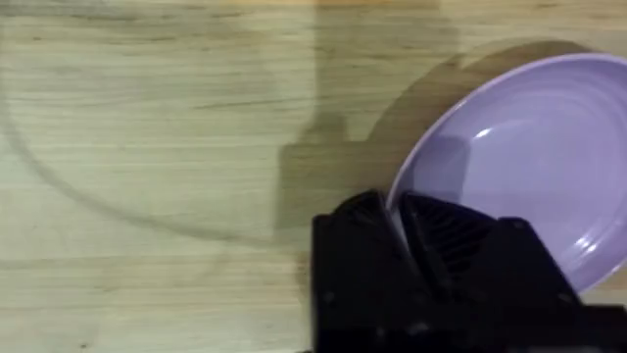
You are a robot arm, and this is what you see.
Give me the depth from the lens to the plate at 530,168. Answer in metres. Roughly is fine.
Close to 0.20 metres.
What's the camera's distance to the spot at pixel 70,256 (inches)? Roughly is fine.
Around 8 inches.
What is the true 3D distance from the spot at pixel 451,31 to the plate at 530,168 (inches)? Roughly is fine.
Estimated: 4 inches.
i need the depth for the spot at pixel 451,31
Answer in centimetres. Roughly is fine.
Somewhere near 18 centimetres.
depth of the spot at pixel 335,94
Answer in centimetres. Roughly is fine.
It's about 19 centimetres away.
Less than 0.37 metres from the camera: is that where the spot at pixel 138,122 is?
Yep
